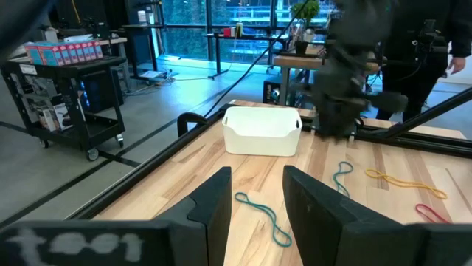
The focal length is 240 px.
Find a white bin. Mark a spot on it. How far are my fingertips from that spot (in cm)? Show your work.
Where the fingertips would meet: at (259, 177), depth: about 11.0 cm
White bin: at (261, 128), depth: about 68.1 cm
Ahead = object depth - fingertip depth = 68.1 - 11.0 = 57.1 cm
Right of the fingertips: about 5.8 cm
Down from the fingertips: about -3.7 cm
Total distance = sqrt(ahead^2 + right^2 + down^2) = sqrt(57.1^2 + 5.8^2 + (-3.7)^2) = 57.5 cm
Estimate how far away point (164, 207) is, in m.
0.44
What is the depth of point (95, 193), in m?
1.68
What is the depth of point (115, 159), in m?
2.10
